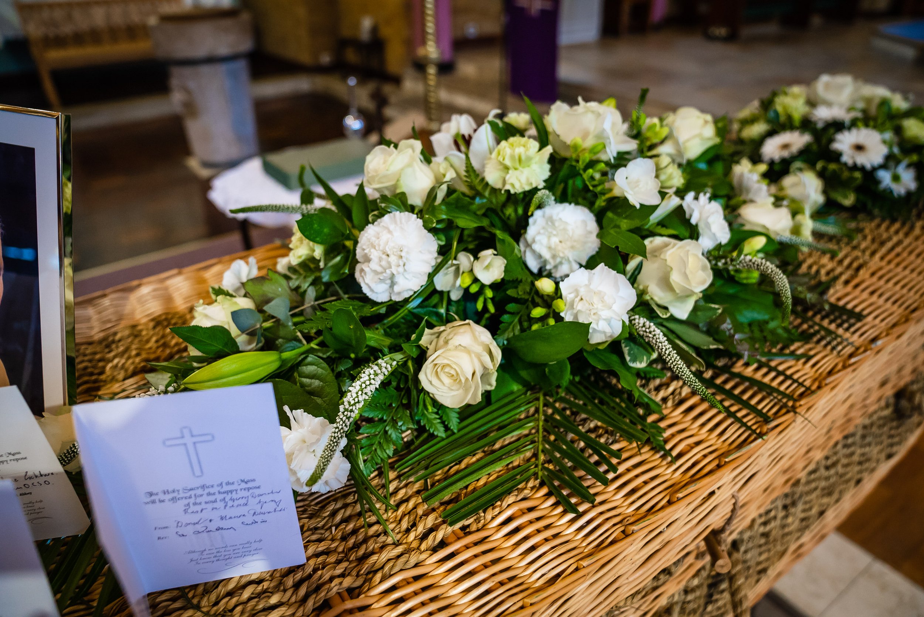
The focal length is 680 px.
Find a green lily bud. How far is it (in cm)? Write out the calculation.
Pixel: (238, 370)
Endpoints: (183, 384), (304, 350)
Apparent size = √((304 - 183)² + (384 - 350)²) = 126 px
True size ≈ 8.9 cm
Depth = focal length × true size / apparent size = 680 × 8.9 / 126 = 48.0 cm
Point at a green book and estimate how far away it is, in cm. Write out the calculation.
Pixel: (322, 160)
Endpoints: (264, 169), (372, 149)
Apparent size = √((372 - 264)² + (169 - 149)²) = 110 px
True size ≈ 24.6 cm
Depth = focal length × true size / apparent size = 680 × 24.6 / 110 = 152.1 cm
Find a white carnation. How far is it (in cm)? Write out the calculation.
Pixel: (394, 257)
Endpoints: (373, 299), (414, 215)
Apparent size = √((414 - 373)² + (299 - 215)²) = 93 px
True size ≈ 7.0 cm
Depth = focal length × true size / apparent size = 680 × 7.0 / 93 = 51.2 cm
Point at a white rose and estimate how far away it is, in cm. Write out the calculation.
Pixel: (588, 128)
Endpoints: (545, 118), (637, 142)
Apparent size = √((637 - 545)² + (142 - 118)²) = 95 px
True size ≈ 8.3 cm
Depth = focal length × true size / apparent size = 680 × 8.3 / 95 = 59.4 cm
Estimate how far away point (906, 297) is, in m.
0.77
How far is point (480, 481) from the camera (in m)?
0.52
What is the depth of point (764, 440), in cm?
56.3
